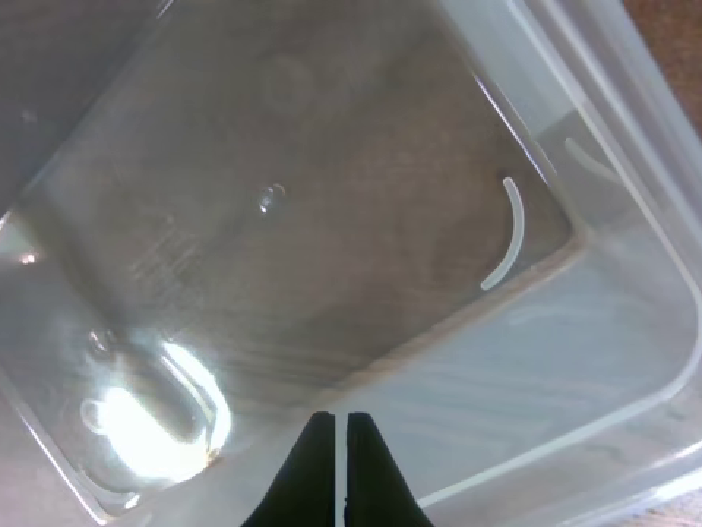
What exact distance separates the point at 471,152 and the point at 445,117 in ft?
0.049

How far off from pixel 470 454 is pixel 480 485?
0.54 inches

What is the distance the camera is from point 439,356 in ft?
0.594

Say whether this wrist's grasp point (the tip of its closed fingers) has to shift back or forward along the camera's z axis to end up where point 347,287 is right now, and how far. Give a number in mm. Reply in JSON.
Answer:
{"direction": "forward", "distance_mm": 92}

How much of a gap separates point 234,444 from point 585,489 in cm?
14.8

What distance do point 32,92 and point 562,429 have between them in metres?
0.266

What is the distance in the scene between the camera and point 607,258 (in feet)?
0.512

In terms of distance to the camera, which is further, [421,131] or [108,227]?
[108,227]

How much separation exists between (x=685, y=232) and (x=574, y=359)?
0.053 m

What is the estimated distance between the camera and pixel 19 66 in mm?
213

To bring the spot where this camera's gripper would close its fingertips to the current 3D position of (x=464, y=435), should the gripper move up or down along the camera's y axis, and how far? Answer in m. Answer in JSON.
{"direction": "down", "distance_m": 0.032}

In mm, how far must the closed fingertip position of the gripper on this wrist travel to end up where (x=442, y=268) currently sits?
92

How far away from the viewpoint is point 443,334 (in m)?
0.179

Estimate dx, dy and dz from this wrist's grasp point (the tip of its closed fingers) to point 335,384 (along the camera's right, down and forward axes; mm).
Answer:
(-4, 16, 103)

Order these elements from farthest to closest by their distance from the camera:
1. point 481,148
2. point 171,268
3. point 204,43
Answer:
point 171,268
point 204,43
point 481,148

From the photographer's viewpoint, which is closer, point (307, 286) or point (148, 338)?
point (307, 286)

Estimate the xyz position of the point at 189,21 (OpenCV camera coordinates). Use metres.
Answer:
(-0.063, -0.095, 0.183)

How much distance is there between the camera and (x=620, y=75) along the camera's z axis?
0.472 feet

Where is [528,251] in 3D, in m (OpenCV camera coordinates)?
(0.061, -0.004, 0.163)

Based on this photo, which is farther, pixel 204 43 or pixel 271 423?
pixel 271 423

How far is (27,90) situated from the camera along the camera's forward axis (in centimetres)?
21.4

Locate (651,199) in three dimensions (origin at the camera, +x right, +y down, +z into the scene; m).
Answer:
(0.093, -0.020, 0.148)

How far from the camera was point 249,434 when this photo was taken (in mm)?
218

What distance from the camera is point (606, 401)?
0.543 ft

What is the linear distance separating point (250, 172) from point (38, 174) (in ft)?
0.383

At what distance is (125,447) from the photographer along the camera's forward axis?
0.809 feet

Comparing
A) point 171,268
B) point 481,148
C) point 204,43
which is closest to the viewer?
point 481,148
